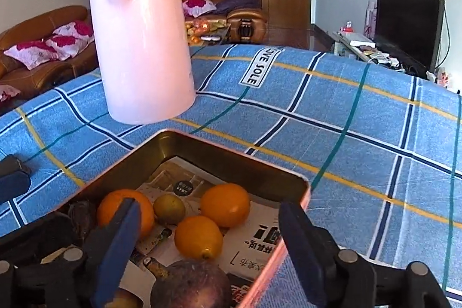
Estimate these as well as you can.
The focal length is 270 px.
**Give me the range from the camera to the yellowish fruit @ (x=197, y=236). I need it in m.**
0.170 metres

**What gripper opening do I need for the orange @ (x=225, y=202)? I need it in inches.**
1.5 inches

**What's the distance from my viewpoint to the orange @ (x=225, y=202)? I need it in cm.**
19.2 centimetres

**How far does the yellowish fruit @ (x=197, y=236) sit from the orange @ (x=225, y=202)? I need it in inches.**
1.4 inches

